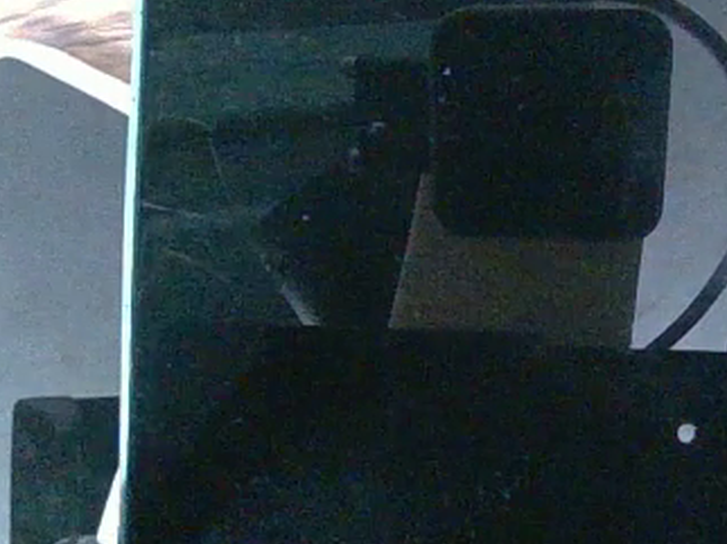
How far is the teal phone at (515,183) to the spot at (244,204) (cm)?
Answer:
roughly 2.5 centimeters
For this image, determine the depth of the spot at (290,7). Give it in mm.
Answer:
The spot at (290,7) sits about 81 millimeters away.
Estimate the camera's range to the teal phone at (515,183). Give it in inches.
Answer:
3.2 inches from the camera.
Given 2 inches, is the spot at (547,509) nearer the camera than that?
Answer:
no
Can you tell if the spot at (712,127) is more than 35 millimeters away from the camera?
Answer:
yes
